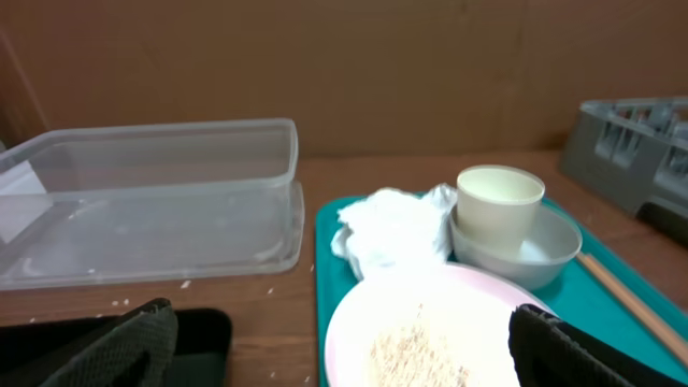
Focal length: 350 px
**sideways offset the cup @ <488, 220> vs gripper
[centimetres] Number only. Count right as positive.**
13.0

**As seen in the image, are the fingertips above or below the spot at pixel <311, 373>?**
above

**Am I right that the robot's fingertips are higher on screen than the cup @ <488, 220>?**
no

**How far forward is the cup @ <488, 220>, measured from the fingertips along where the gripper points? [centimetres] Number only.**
20.3

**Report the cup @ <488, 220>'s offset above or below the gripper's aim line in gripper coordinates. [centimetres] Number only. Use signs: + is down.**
8.9

